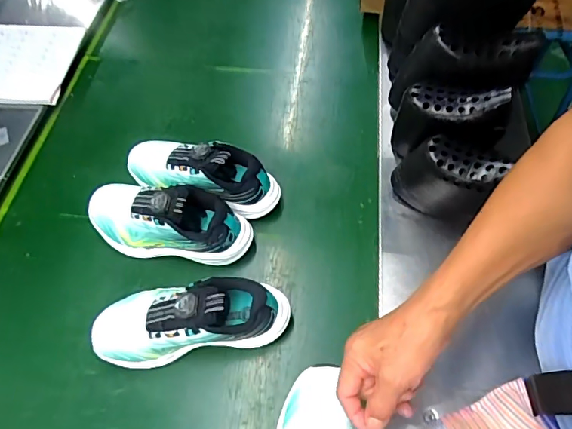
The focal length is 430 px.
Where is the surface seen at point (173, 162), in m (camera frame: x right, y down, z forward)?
(-0.158, -0.077, 0.617)

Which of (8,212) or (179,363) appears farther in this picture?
(8,212)

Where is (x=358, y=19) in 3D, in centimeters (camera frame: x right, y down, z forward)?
(15.2, -41.1, 85.1)

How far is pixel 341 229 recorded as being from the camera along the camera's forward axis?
63.3 centimetres

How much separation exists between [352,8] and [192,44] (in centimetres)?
34.5

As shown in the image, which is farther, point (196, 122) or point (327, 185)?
point (196, 122)

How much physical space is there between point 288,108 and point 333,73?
12.6cm

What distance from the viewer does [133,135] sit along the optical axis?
0.726 meters

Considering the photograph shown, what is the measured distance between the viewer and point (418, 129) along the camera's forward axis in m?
0.561

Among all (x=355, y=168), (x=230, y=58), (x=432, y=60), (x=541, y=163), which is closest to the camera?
(x=541, y=163)

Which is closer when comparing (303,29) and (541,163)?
(541,163)

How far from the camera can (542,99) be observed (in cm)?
107.5

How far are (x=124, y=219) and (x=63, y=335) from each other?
0.166 meters

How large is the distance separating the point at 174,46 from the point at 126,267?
46.4 centimetres

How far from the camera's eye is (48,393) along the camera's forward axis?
0.558 metres

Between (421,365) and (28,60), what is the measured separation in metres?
0.824

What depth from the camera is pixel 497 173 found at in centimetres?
46.8

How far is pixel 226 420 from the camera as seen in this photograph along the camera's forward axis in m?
0.535

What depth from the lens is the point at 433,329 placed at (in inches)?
15.51

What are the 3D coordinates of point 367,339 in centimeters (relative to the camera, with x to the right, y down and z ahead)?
(7.9, 11.6, 41.8)

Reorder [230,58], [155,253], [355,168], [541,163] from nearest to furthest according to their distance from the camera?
[541,163] < [155,253] < [355,168] < [230,58]

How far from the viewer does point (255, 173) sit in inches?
22.80

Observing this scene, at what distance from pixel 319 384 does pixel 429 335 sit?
0.153 metres
